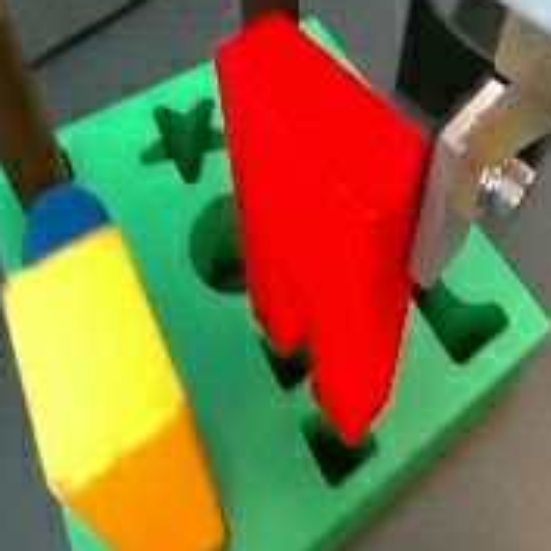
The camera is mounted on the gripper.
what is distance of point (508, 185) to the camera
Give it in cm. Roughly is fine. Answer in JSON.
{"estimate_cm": 10}
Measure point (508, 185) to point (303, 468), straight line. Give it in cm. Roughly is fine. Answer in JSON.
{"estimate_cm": 14}
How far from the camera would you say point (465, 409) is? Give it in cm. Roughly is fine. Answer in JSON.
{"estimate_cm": 22}
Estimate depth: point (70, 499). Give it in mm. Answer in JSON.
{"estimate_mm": 112}
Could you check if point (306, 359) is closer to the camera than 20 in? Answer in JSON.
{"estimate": true}
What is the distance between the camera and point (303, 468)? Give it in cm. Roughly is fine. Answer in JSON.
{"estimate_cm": 21}
